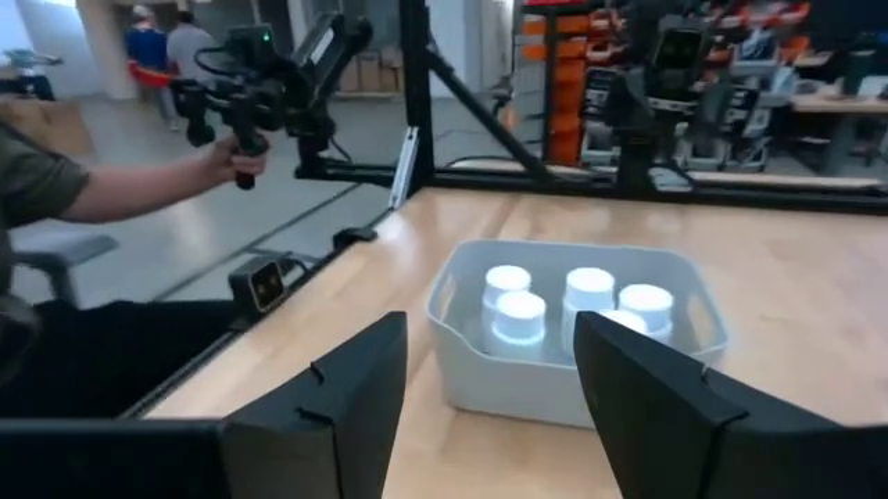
Prompt: Which way is the white cap located at (519, 319), left or right of the gripper jaws?
Response: Right!

Prompt: How far does the hand have to reach forward to get level with the white cap located at (519, 319)?
Response: 18.2 cm along the approach axis.

